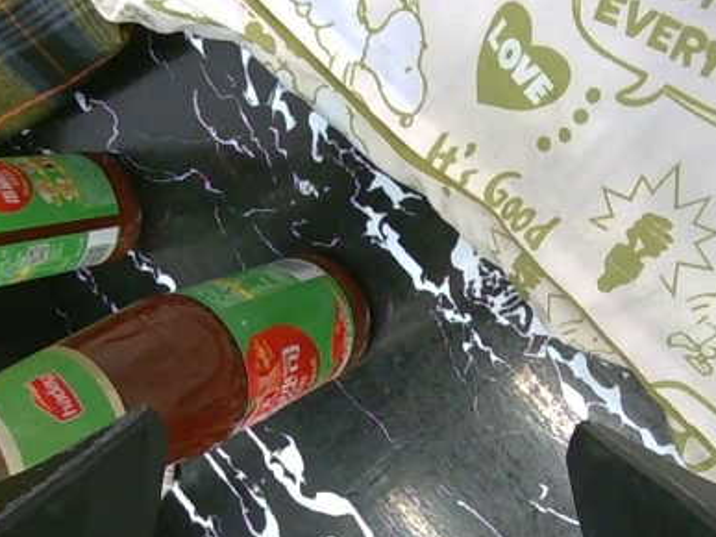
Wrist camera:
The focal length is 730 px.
Of the spot at pixel x=359, y=330 and the spot at pixel x=104, y=358, the lower depth value goes to the spot at pixel x=104, y=358.
In this image, the depth of the spot at pixel x=498, y=497 is roughly 28.2 centimetres.
In the comparison between the spot at pixel x=409, y=230 and the spot at pixel x=631, y=8, the closer to the camera is the spot at pixel x=631, y=8.
